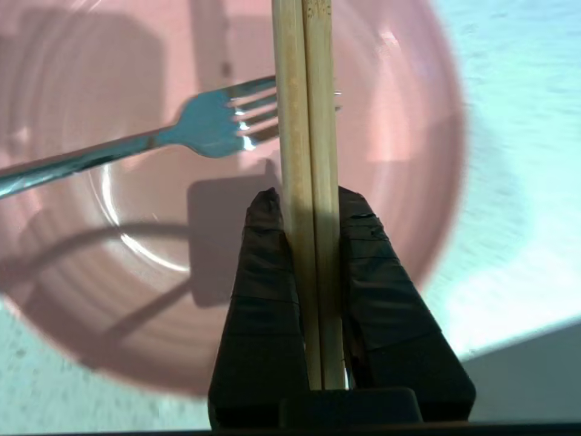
Prompt: What's the length of the vector from the spot at pixel <480, 269> to the spot at pixel <487, 72>, in inches? Digits only.
Response: 4.2

Prompt: What's the length of the vector from the spot at pixel <541, 120> to the spot at pixel <393, 138>, in inches? Digits only.
Response: 3.5

Prompt: What's the length of the vector from the spot at pixel <520, 17> to the spot at pixel <389, 152>, in inches? Digits only.
Response: 4.0

Prompt: Please report the distance between the lens and the spot at pixel <389, 152>. [inches] Digits only.
Response: 8.1

Prompt: Estimate the distance from the camera to the spot at pixel <393, 138>. [inches] Digits only.
Response: 8.1

Prompt: Depth to the spot at pixel <541, 120>, please. [inches] Digits only.
Response: 8.7

Prompt: The spot at pixel <480, 269> — depth, in inches? Digits only.
Response: 8.9

